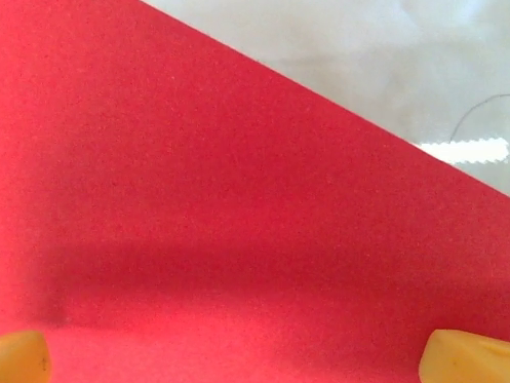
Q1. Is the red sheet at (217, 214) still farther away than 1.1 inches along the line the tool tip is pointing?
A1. no

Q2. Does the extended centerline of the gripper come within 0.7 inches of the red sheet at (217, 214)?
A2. no

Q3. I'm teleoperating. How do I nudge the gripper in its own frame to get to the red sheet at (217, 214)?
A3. left by 0.2 inches, up by 1.2 inches, forward by 0.4 inches

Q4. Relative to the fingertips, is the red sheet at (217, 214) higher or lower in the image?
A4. higher

